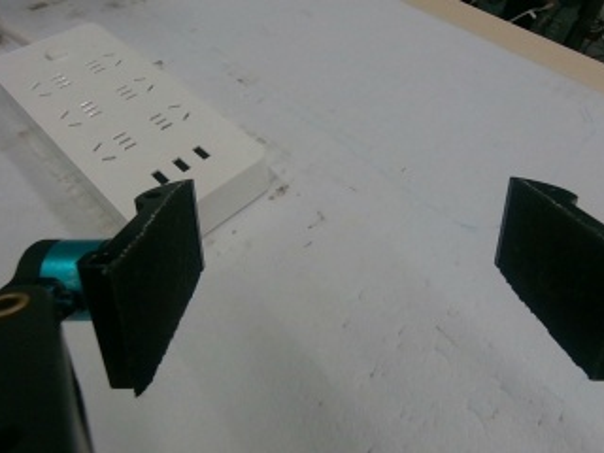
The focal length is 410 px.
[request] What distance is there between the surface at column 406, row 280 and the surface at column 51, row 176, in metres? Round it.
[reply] 0.23 m.
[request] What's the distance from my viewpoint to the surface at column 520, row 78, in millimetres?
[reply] 334 mm.
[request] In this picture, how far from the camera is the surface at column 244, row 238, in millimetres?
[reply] 241 mm.
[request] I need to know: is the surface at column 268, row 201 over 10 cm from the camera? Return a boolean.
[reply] True
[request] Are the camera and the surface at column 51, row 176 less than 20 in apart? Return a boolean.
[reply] True
